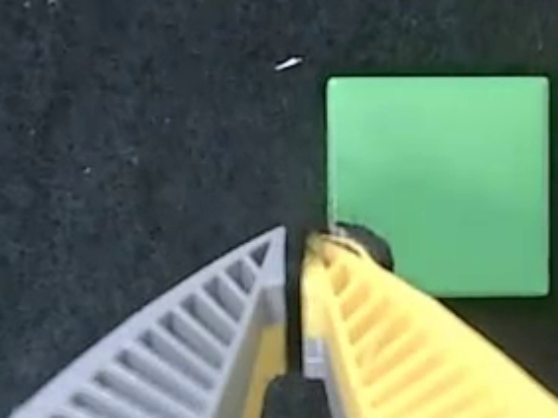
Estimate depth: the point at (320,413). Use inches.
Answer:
6.1in.
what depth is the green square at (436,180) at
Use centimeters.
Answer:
14.0cm.
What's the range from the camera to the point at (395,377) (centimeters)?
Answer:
10.3cm.
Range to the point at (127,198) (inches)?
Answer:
6.1in.
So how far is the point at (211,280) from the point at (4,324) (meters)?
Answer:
0.052m.
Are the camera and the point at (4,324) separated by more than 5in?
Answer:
Yes.
